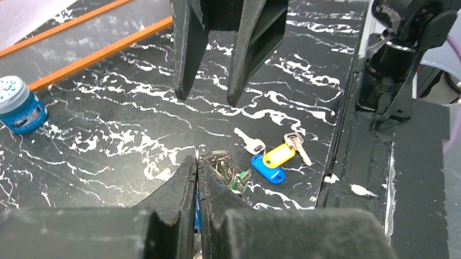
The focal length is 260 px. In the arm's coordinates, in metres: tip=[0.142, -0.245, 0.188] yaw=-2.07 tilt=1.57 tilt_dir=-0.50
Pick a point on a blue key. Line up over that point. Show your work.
Blue key: pixel (274, 175)
Where the gripper would land: (212, 249)
Offset right in the image ≈ 0.080 m
Offset up in the image ≈ 0.085 m
Image right, in the arm's axes = (cos(yaw), sin(yaw)) = (cos(-2.07), sin(-2.07)) = (-0.479, -0.878)
Image up, in the arm's axes = (-sin(yaw), cos(yaw)) = (0.878, -0.479)
Move = offset right · image right + offset up · image up = 0.080 · (-0.479, -0.878) + 0.085 · (0.878, -0.479) = (0.036, -0.111) m
New position = tip + move = (0.142, -0.245) + (0.036, -0.111) = (0.178, -0.356) m
Length of the move = √(0.036² + (-0.111)²) = 0.117 m
Lined up to begin with (within 0.02 m)? 0.117 ≥ 0.02, so no
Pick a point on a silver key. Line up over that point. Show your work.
Silver key: pixel (254, 145)
Where the gripper would land: (212, 249)
Offset right in the image ≈ 0.062 m
Offset up in the image ≈ 0.133 m
Image right, in the arm's axes = (cos(yaw), sin(yaw)) = (cos(-2.07), sin(-2.07)) = (-0.479, -0.878)
Image up, in the arm's axes = (-sin(yaw), cos(yaw)) = (0.878, -0.479)
Move = offset right · image right + offset up · image up = 0.062 · (-0.479, -0.878) + 0.133 · (0.878, -0.479) = (0.087, -0.118) m
New position = tip + move = (0.142, -0.245) + (0.087, -0.118) = (0.229, -0.363) m
Length of the move = √(0.087² + (-0.118)²) = 0.147 m
Lined up to begin with (within 0.02 m)? 0.147 ≥ 0.02, so no
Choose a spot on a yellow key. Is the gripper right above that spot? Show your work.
Yellow key: pixel (281, 154)
Where the gripper would land: (212, 249)
Offset right in the image ≈ 0.095 m
Offset up in the image ≈ 0.113 m
Image right, in the arm's axes = (cos(yaw), sin(yaw)) = (cos(-2.07), sin(-2.07)) = (-0.479, -0.878)
Image up, in the arm's axes = (-sin(yaw), cos(yaw)) = (0.878, -0.479)
Move = offset right · image right + offset up · image up = 0.095 · (-0.479, -0.878) + 0.113 · (0.878, -0.479) = (0.054, -0.138) m
New position = tip + move = (0.142, -0.245) + (0.054, -0.138) = (0.196, -0.383) m
Length of the move = √(0.054² + (-0.138)²) = 0.148 m
Lined up (within 0.02 m)? 0.148 ≥ 0.02, so no
